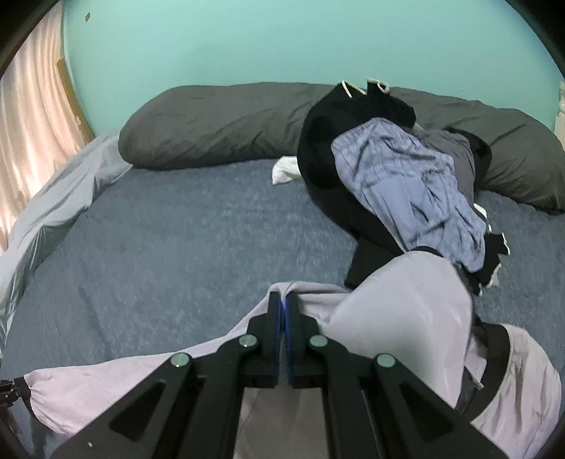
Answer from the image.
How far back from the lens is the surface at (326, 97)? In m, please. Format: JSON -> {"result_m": 0.36}
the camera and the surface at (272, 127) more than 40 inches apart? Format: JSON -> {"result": false}
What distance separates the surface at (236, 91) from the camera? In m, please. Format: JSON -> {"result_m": 0.53}
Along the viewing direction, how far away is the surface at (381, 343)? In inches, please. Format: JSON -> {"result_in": 4}
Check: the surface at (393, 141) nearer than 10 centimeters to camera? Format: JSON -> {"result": false}
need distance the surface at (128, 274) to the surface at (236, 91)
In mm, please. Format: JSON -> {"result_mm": 575}
